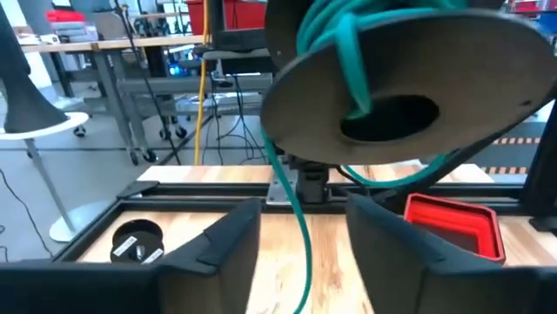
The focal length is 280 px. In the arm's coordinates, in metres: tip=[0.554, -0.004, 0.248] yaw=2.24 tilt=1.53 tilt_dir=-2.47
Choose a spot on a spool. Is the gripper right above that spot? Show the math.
Spool: at (409, 83)
Spot straight below the gripper: (306, 208)
Gap right in the picture ≈ 0.020 m
Gap up in the picture ≈ -0.034 m (measured in the arm's xy plane; from this camera angle, the point appears above the landing spot)
Picture right, in the arm's axes = (cos(yaw), sin(yaw)) = (cos(2.24), sin(2.24)) = (-0.620, 0.784)
Picture up, in the arm's axes = (-sin(yaw), cos(yaw)) = (-0.784, -0.620)
Move = gap right * picture right + gap up * picture up = 0.020 * (-0.620, 0.784) + (-0.034) * (-0.784, -0.620) = (0.014, 0.037) m
Goal = tip + move = (0.554, -0.004) + (0.014, 0.037) = (0.568, 0.033) m
Distance to move = sqrt(0.014^2 + 0.037^2) = 0.040 m
Lined up (within 0.02 m)? 0.040 >= 0.02, so no
